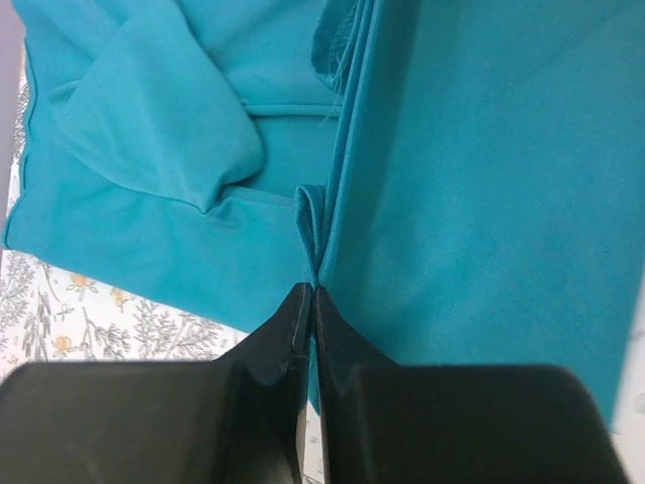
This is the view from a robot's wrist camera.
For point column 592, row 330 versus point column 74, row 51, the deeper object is point column 74, row 51.
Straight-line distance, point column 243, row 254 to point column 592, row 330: seventeen centimetres.
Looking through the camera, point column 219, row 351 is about twenty-five centimetres away.
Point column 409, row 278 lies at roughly seventeen centimetres from the camera.
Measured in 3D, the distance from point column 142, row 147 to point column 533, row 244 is twenty-three centimetres.
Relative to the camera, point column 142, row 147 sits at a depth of twenty-six centimetres.
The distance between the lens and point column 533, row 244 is sixteen centimetres.
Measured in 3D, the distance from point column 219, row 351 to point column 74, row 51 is twenty-five centimetres.
